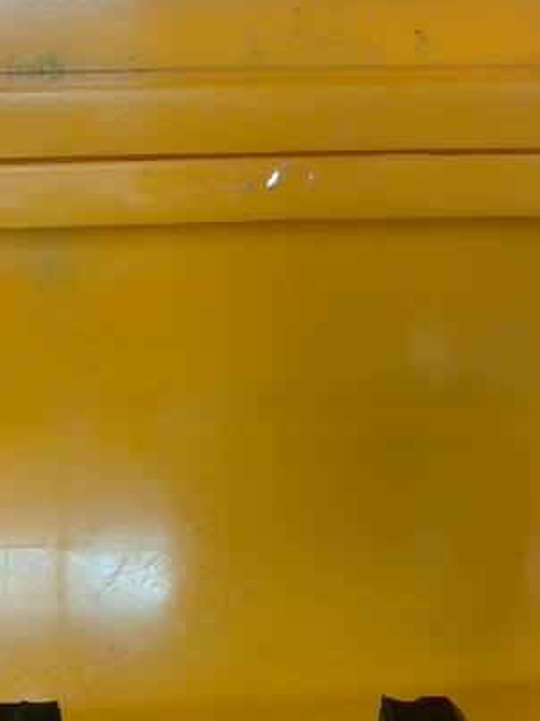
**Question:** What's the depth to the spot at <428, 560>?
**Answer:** ~0.298 m.

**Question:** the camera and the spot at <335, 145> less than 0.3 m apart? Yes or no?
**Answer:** Yes.

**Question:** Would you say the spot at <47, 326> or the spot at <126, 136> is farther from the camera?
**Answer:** The spot at <47, 326>.

